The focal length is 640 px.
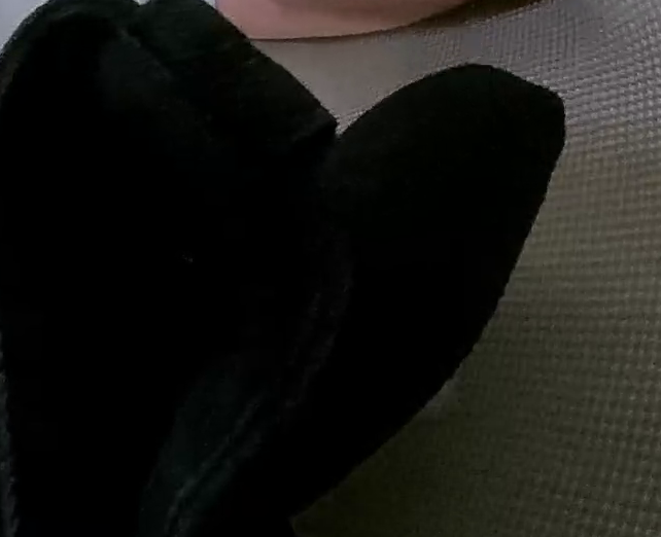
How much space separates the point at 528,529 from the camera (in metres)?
0.136

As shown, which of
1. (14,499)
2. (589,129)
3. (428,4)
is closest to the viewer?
(14,499)

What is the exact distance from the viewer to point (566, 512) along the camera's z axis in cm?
13.2

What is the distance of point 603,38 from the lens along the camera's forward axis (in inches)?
6.89

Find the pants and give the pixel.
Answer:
[181, 298]

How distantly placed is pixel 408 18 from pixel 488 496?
0.602ft

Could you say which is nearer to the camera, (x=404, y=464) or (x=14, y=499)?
(x=14, y=499)

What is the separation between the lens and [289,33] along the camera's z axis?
0.329m

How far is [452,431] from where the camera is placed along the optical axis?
0.546 feet

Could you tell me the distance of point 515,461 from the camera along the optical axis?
0.485ft

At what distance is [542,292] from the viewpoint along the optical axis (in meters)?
0.165

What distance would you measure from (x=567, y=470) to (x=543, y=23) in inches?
5.67

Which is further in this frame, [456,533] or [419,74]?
[419,74]

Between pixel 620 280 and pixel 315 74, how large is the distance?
206 millimetres

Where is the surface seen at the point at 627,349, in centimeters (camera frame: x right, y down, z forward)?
(7.2, 1.7, 13.9)

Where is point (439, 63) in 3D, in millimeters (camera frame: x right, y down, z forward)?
(46, -79, 238)

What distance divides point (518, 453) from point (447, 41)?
6.28 inches

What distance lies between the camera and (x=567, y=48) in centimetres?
18.7
